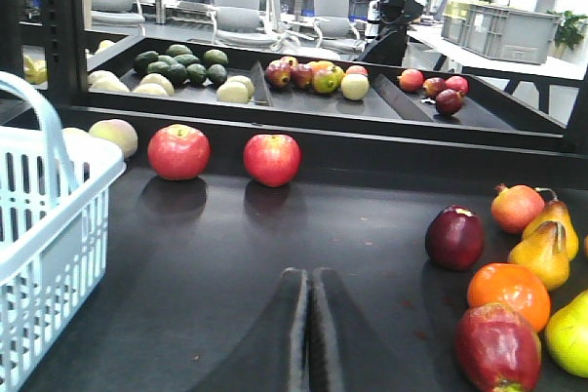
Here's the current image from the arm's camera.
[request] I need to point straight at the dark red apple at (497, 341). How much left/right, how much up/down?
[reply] 17.4 cm to the right, 22.3 cm down
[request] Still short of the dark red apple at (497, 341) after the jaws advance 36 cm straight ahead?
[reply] No
